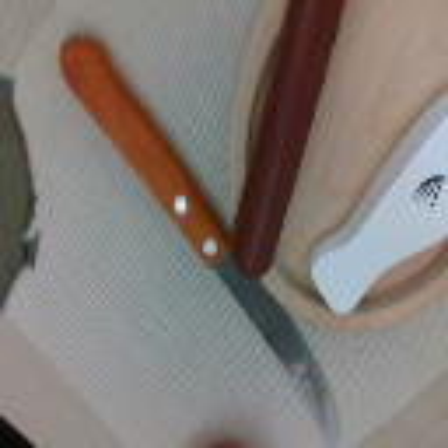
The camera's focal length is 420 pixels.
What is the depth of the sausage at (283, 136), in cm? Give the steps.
Actual size ≈ 2.0 cm
Endpoints: (260, 130), (307, 142)
Size in pixels = √((307 - 260)² + (142 - 130)²) = 49 px
Distance from the camera = focal length · actual size / size in pixels = 420 · 2.0 / 49 = 17.1 cm
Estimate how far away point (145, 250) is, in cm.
22.6
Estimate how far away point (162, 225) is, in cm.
22.1
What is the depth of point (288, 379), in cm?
24.4
